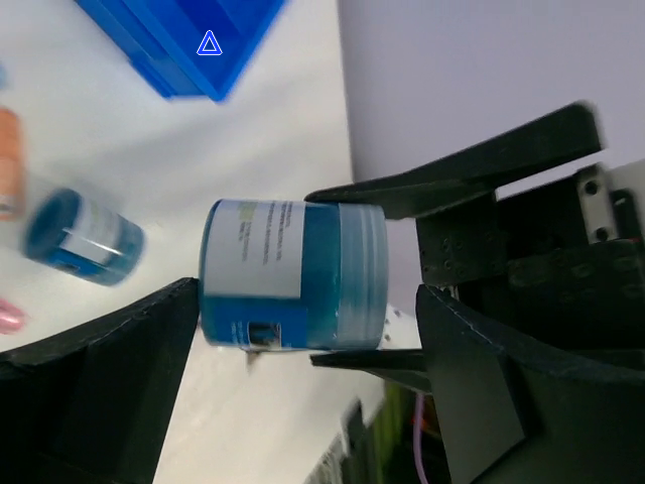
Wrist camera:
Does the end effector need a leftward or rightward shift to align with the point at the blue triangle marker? left
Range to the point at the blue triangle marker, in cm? 41.9
